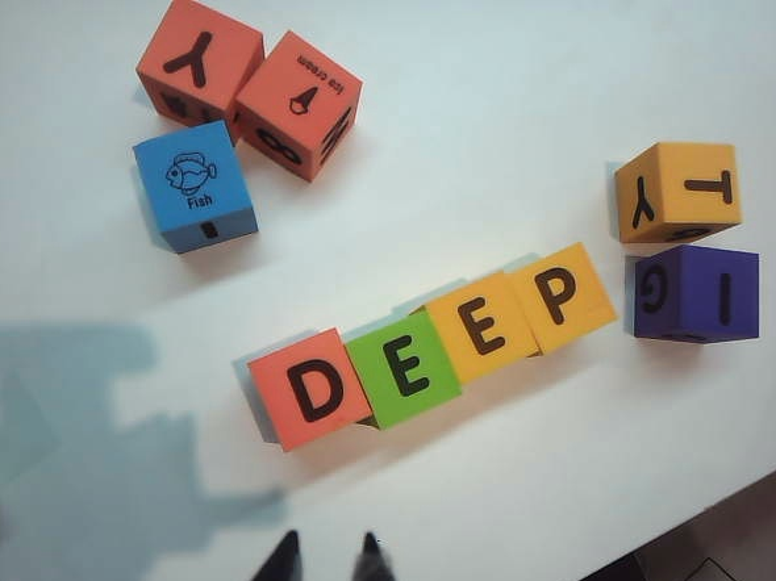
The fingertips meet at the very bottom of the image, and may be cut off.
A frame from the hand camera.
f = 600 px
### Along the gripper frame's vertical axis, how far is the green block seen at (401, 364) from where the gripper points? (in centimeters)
9.8 cm down

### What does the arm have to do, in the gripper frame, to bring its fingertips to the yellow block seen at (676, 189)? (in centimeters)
17.8 cm right; 2.8 cm down; 28.7 cm forward

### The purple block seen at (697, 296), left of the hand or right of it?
right

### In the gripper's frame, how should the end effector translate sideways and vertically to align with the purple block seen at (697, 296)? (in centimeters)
18.7 cm right; 8.0 cm down

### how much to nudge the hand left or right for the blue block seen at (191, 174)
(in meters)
0.097 m left

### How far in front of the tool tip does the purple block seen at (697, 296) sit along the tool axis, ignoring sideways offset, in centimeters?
around 25.0 cm

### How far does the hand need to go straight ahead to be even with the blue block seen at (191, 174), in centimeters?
around 24.7 cm

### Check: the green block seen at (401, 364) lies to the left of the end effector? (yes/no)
no

